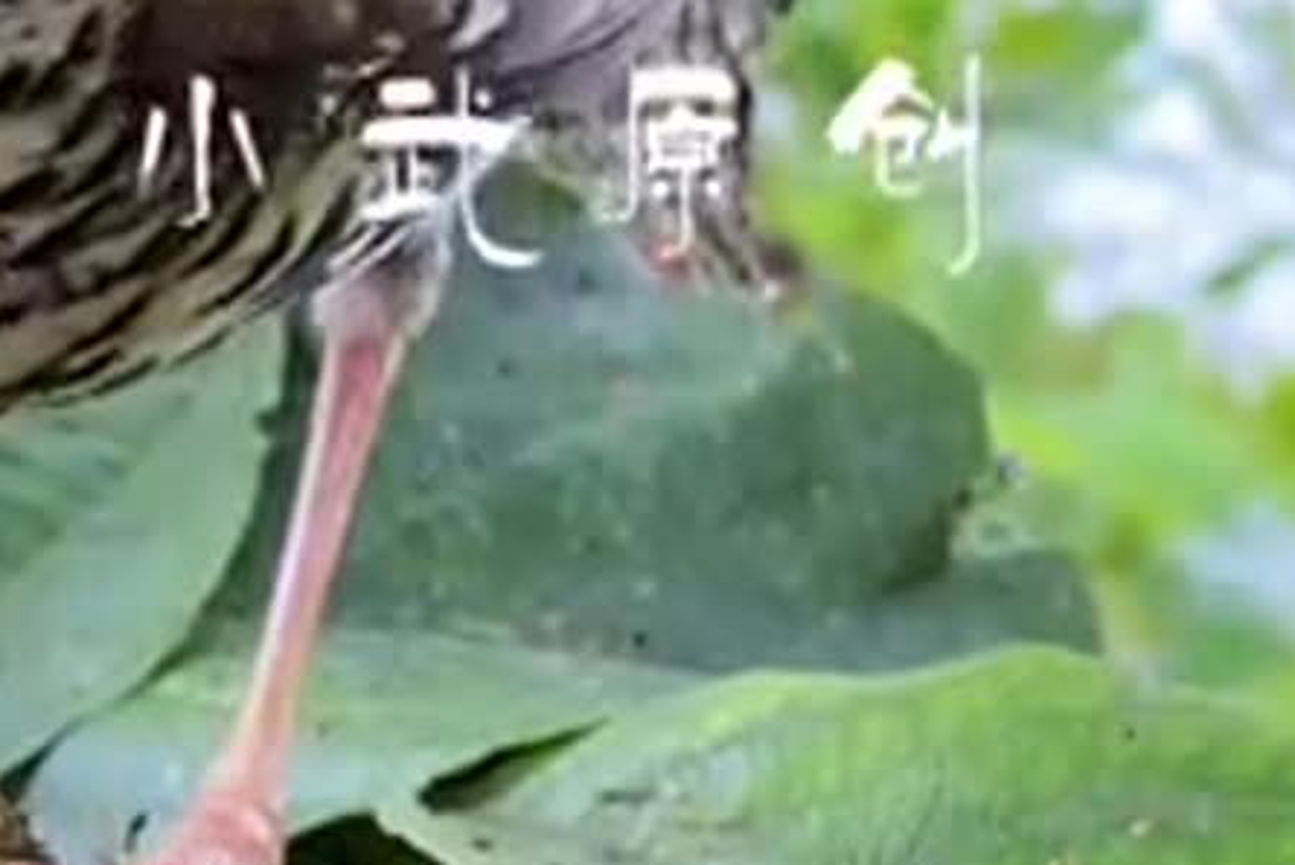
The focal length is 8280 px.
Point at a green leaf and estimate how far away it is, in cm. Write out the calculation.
Position in the image: (589, 531)
Opposite edges: (30, 784), (976, 397)
Span in pixels = √((976 - 30)² + (784 - 397)²) = 1022 px
Actual span ≈ 7.0 cm
Depth = focal length × actual span / span in pixels = 8280 × 7.0 / 1022 = 56.7 cm
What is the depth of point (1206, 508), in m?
0.718
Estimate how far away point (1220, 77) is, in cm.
69.9
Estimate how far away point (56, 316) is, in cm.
50.5
